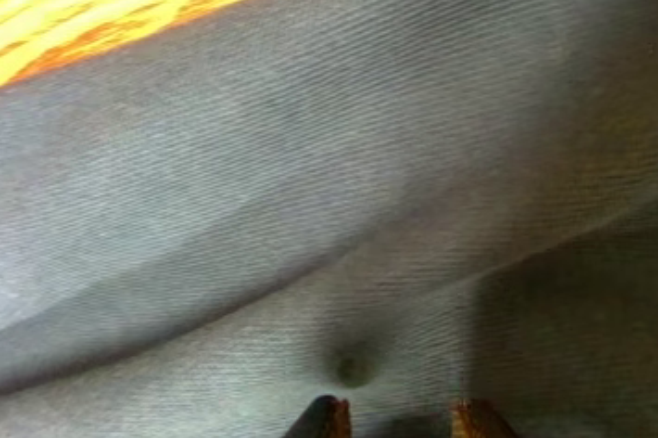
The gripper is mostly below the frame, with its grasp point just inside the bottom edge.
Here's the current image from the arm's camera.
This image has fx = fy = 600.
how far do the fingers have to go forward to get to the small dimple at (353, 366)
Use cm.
About 1.5 cm
